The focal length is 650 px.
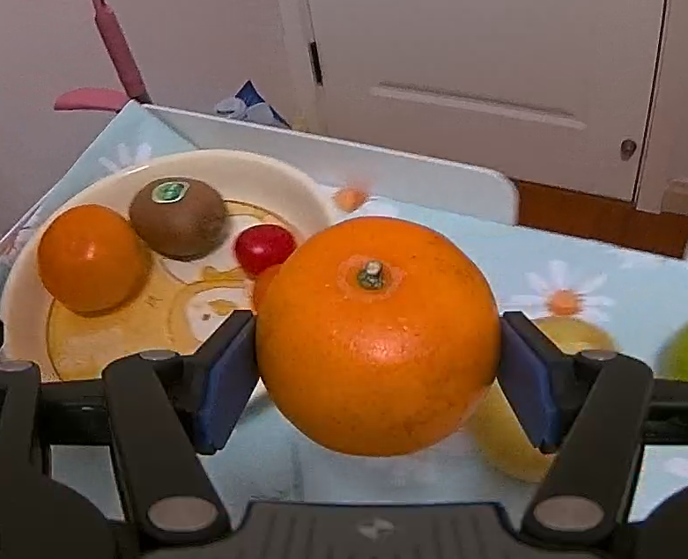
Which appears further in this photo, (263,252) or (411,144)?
(411,144)

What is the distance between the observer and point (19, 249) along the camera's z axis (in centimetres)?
36.8

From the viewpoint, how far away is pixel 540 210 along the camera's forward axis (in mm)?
1420

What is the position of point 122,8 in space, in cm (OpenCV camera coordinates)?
(-37.0, -43.1, 96.5)

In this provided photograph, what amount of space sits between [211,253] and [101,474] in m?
0.15

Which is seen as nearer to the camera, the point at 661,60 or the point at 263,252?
the point at 263,252

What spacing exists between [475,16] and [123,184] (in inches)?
39.42

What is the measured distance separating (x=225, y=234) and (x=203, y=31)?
920mm

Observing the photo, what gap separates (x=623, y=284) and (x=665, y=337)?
0.04 meters

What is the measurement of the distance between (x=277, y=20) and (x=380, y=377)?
1414mm

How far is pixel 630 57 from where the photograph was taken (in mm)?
1117

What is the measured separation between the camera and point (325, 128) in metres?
1.61

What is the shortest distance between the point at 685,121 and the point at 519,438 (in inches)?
45.84

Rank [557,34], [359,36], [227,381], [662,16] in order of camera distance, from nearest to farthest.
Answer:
[227,381]
[662,16]
[557,34]
[359,36]

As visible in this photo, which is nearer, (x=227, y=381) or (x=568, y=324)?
(x=227, y=381)

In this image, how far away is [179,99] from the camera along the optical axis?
1176 millimetres

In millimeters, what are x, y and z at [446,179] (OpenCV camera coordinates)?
(59, -57, 371)

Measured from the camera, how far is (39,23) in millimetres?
826

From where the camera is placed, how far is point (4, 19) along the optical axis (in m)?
0.77

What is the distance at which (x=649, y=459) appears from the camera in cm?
27.0

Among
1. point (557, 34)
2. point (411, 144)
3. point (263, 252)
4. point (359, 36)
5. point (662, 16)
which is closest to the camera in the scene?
point (263, 252)

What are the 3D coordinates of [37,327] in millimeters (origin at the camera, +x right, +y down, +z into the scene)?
(-176, 33, 351)

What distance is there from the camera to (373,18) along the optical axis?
1.31 m
